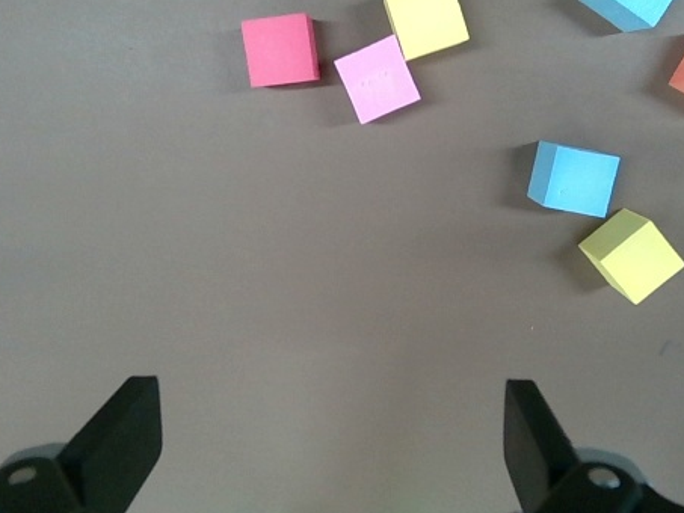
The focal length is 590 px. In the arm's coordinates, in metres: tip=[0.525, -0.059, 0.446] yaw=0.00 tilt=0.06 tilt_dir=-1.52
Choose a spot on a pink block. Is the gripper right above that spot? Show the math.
Pink block: pixel (375, 73)
Where the gripper would land: (357, 187)
Gap right in the image ≈ 0.020 m
Gap up in the image ≈ 0.114 m
Image right, in the arm's axes = (cos(yaw), sin(yaw)) = (cos(0.00), sin(0.00)) = (1.000, 0.000)
Image up, in the arm's axes = (-sin(yaw), cos(yaw)) = (0.000, 1.000)
Move = gap right × image right + gap up × image up = 0.020 × (1.000, 0.000) + 0.114 × (0.000, 1.000) = (0.020, 0.114) m
Goal = tip + move = (0.525, -0.059) + (0.020, 0.114) = (0.545, 0.055) m
Length of the move = √(0.020² + 0.114²) = 0.116 m
Lined up (within 0.02 m)? 0.116 ≥ 0.02, so no
